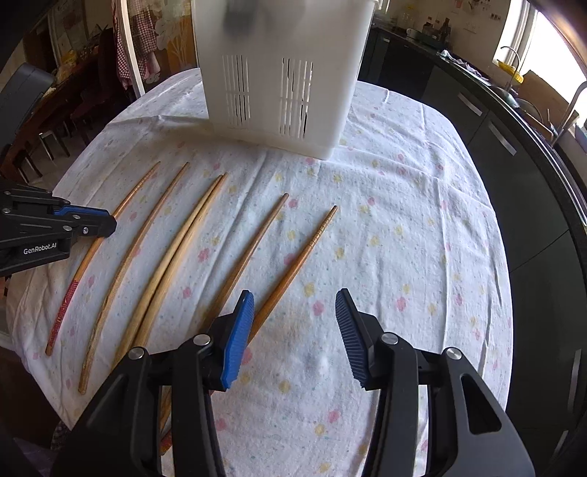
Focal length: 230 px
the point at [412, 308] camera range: 14.2 cm
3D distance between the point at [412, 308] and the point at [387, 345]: 9.2 cm
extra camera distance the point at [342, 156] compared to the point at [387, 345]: 14.3 cm
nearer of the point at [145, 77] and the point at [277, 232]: The point at [277, 232]
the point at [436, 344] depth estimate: 12.9 cm
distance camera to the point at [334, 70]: 12.4 cm
